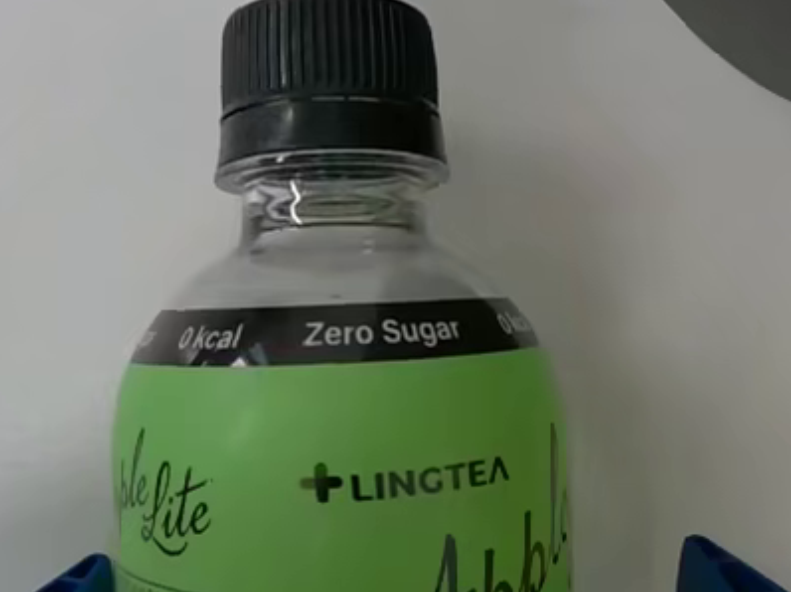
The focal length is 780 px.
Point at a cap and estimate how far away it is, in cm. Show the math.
Pixel: (299, 68)
Edge pixels: (222, 83), (437, 72)
Apparent size = sqrt((437 - 222)**2 + (83 - 72)**2) = 215 px
Actual size ~ 2.9 cm
Distance from the camera = focal length * actual size / apparent size = 780 * 2.9 / 215 = 10.5 cm
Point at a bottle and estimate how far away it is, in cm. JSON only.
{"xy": [344, 581], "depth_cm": 8.3}
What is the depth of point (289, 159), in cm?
9.9
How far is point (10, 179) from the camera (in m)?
0.140
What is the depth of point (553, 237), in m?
0.149
